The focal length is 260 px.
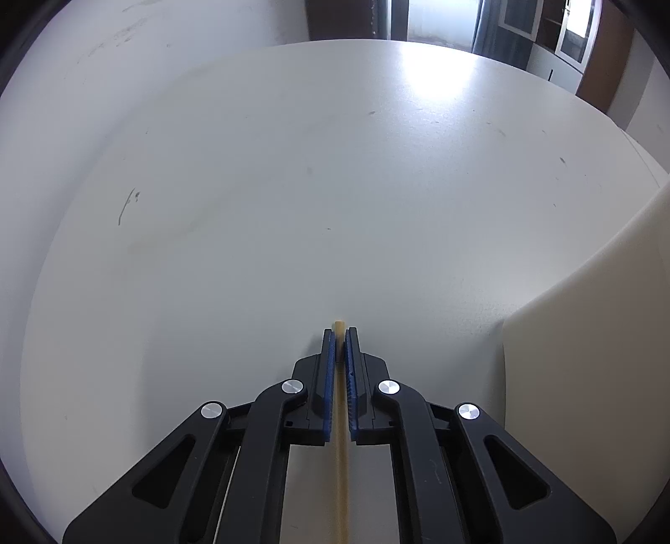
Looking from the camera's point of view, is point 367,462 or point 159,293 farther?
point 159,293

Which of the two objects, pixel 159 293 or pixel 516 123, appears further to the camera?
pixel 516 123

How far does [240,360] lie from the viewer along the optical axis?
5.25 inches

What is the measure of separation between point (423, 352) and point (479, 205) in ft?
0.382

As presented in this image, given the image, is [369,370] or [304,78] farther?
[304,78]

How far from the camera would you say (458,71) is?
0.925 ft

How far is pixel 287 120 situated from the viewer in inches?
8.84

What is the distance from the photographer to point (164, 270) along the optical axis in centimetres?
16.2

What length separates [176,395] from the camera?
0.125m

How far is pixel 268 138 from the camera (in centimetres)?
21.3

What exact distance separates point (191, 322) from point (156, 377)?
0.158 feet

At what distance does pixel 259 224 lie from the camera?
170 mm

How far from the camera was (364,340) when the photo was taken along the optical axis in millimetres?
134

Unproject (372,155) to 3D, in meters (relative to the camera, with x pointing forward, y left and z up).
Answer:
(0.192, -0.026, 0.098)

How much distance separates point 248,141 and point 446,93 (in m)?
0.246

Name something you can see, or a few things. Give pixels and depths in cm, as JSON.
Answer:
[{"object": "pale wooden chopstick", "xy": [341, 469], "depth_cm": 10.6}, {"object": "white table", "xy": [292, 187], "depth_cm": 18.2}]

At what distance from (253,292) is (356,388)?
0.315ft

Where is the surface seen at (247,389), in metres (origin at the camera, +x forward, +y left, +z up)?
(0.126, 0.051, -0.063)
